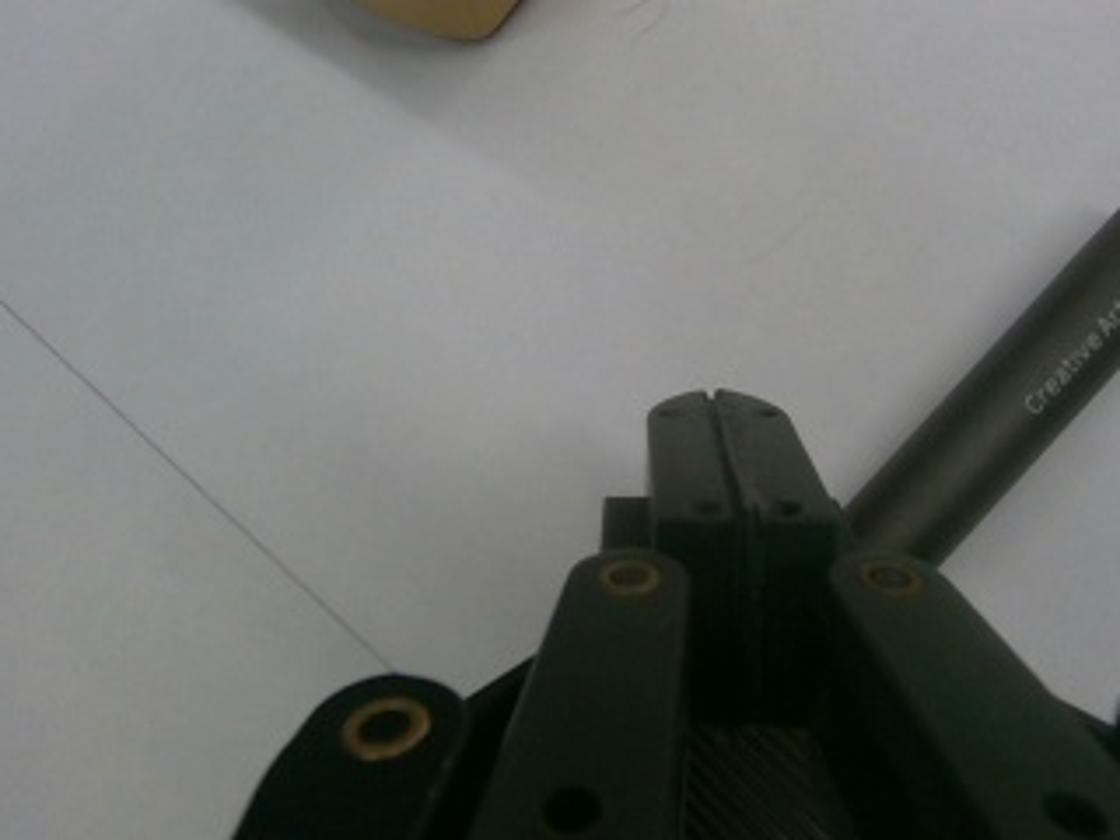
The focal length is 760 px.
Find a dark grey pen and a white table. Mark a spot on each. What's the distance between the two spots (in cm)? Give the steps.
Dark grey pen: at (1037, 362), depth ≈ 13.1 cm
White table: at (257, 264), depth ≈ 17.6 cm
Difference in the image plane ≈ 16.0 cm
Depth difference = 17.6 − 13.1 = 4.5 cm
Distance = √(difference in the image plane² + depth difference²) = √(16.0² + 4.5²) = 16.6 cm
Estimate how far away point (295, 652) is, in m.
0.15
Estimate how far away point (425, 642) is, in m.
0.15
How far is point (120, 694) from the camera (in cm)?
15.8
